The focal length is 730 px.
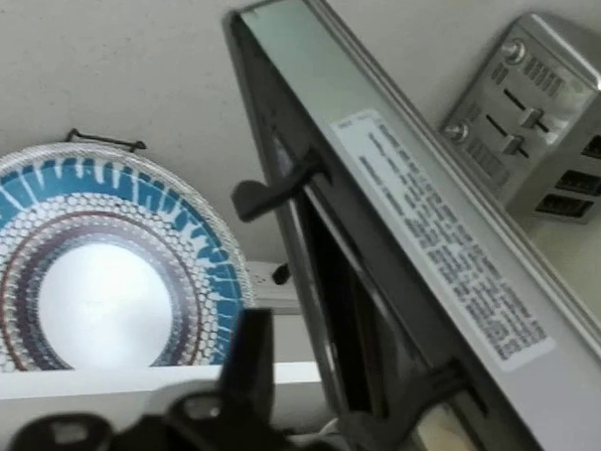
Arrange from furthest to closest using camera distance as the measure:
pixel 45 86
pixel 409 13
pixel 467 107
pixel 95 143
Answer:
1. pixel 467 107
2. pixel 409 13
3. pixel 95 143
4. pixel 45 86

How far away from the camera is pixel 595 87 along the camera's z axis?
39.13 inches

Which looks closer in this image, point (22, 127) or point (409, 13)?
point (22, 127)

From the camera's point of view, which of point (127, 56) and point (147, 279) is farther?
point (147, 279)

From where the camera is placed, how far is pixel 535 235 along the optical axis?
134.1cm

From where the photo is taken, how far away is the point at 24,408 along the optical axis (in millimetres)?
418

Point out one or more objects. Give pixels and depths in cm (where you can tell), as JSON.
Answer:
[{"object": "steel four-slot toaster", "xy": [557, 120], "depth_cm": 103.2}, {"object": "white printed label", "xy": [443, 240]}, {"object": "thin black wire stand", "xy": [107, 139]}]

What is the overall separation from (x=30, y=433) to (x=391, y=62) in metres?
1.004

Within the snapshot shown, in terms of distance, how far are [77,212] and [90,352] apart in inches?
6.95

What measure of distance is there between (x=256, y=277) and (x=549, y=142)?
0.504m

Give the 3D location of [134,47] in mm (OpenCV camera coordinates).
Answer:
(-194, -209, 880)

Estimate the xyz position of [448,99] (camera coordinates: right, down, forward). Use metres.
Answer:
(0.237, -0.200, 1.164)

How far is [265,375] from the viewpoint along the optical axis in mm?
142

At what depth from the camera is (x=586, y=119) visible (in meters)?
1.019

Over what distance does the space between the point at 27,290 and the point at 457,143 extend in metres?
0.683

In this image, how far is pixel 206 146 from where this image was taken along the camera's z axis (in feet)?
3.384

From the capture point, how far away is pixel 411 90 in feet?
3.669

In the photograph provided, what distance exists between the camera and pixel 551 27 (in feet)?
3.549
